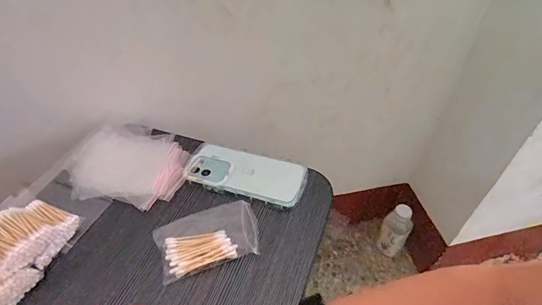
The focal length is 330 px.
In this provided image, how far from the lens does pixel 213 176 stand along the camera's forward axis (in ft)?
1.525

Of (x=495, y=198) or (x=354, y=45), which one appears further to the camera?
(x=495, y=198)

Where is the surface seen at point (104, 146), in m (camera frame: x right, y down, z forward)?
(-0.255, -0.009, 0.510)

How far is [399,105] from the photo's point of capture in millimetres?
639

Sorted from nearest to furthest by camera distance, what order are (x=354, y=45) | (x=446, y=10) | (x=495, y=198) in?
1. (x=446, y=10)
2. (x=354, y=45)
3. (x=495, y=198)

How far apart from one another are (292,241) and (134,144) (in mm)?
283

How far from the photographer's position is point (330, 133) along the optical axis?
2.457ft

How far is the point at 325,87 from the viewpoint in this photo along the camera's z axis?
0.653 metres

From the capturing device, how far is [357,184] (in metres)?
0.821

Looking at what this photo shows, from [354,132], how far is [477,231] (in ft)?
1.098

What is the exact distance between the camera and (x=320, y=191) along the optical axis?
1.520 ft

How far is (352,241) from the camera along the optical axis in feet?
3.027

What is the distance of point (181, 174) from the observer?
0.467 metres

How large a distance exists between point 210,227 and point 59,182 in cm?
23.6

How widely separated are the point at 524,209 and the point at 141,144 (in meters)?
0.724

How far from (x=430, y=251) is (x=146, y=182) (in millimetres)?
754

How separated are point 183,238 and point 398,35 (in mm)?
413

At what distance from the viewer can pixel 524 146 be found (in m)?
0.566

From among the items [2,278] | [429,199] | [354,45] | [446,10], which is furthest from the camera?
[429,199]

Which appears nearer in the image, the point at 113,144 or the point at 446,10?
the point at 446,10

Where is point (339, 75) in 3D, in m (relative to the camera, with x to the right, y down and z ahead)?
(0.126, -0.143, 0.616)

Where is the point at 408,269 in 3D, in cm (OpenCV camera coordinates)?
(36.1, 30.6, 87.3)
